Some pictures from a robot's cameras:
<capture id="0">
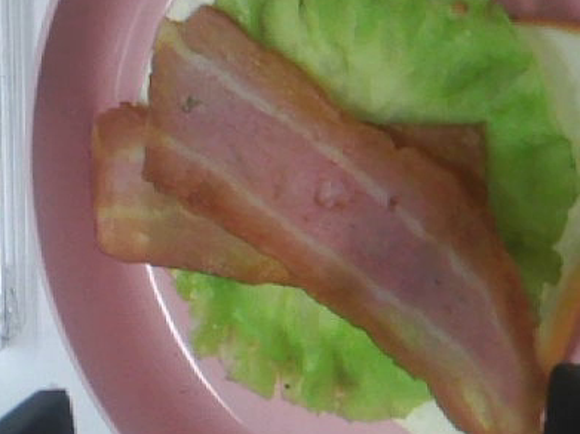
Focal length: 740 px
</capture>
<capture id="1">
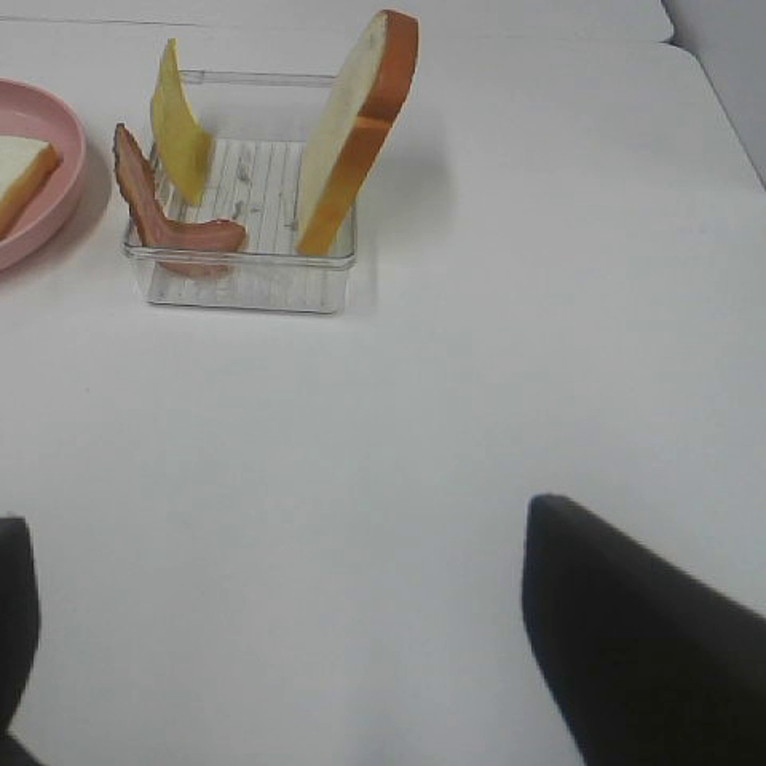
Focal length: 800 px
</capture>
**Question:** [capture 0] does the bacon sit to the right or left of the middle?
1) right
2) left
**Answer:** 1

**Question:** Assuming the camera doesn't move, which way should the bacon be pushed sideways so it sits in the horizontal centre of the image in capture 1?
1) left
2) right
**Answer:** 2

